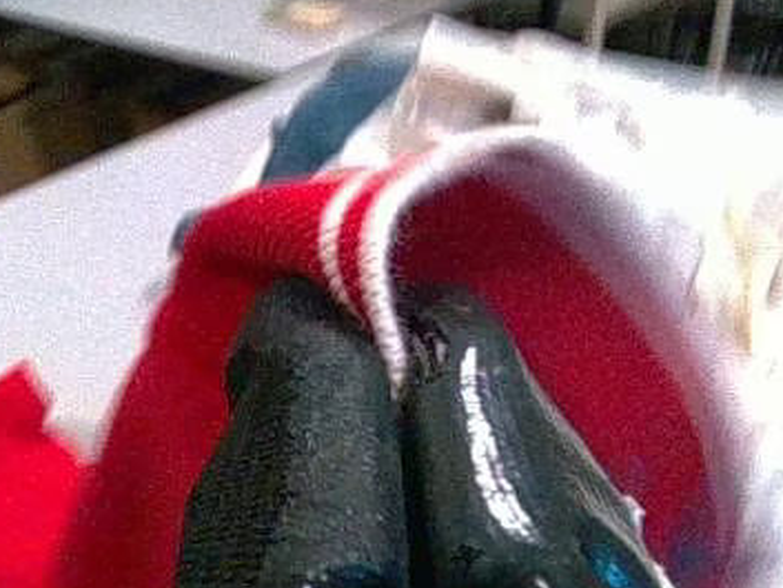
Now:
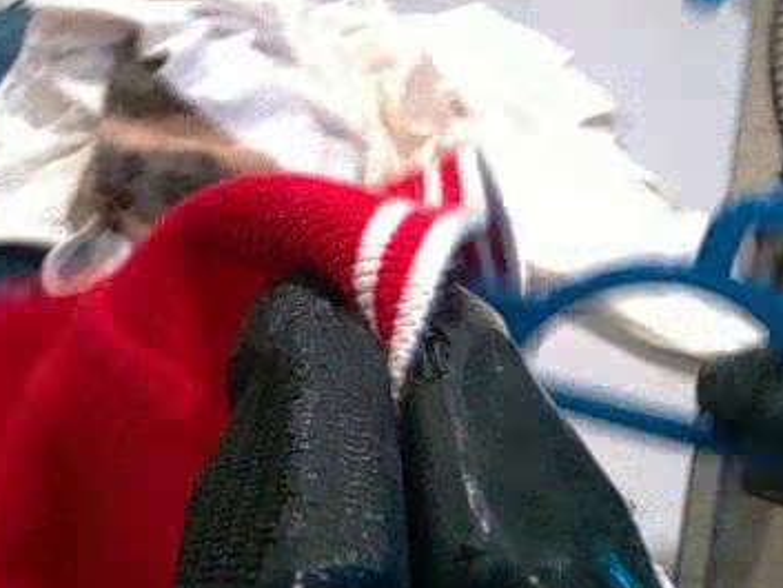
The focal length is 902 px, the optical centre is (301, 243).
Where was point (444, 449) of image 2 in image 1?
on the gripper
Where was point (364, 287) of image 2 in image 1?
moved
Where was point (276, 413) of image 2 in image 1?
on the gripper
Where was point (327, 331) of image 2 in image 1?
on the gripper
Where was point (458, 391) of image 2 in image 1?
on the gripper
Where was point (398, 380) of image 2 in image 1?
on the gripper
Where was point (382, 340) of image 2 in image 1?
on the gripper
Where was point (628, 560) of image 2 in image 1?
on the gripper
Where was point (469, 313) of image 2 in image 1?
on the gripper
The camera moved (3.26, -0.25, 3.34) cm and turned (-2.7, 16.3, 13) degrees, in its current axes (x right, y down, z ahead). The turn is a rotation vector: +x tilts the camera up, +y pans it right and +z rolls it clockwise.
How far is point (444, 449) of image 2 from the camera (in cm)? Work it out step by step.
Match in image 1: it moves with the camera, so can't triangulate
Estimated depth ~ 6.5 cm
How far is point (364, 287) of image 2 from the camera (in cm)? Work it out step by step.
Match in image 1: it moved, so can't triangulate
Estimated depth ~ 7.8 cm
